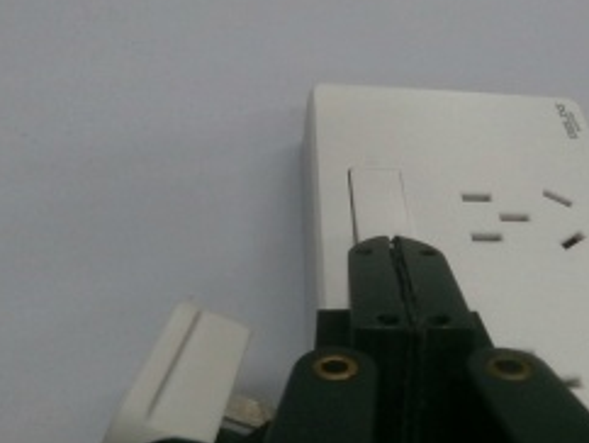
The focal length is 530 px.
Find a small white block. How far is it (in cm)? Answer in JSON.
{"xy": [174, 388], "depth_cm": 8.8}
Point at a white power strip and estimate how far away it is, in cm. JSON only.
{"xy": [500, 264], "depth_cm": 12.9}
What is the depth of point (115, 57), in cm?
18.9
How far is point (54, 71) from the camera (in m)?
0.18
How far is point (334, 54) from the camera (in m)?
0.20
